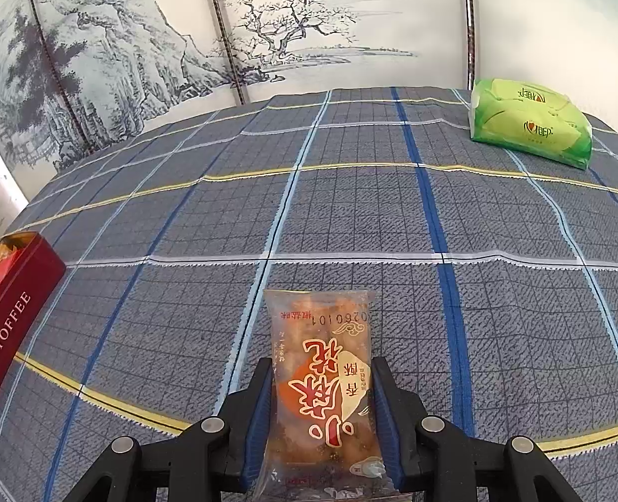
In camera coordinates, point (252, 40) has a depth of 21.1 in.
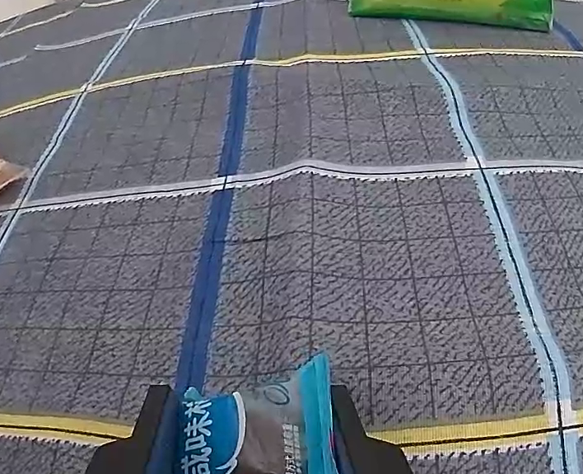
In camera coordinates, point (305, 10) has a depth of 13.4 in.
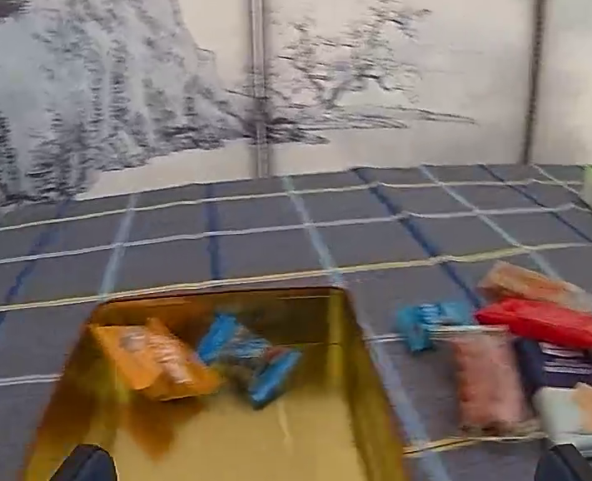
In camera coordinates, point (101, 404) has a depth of 12.0 in.
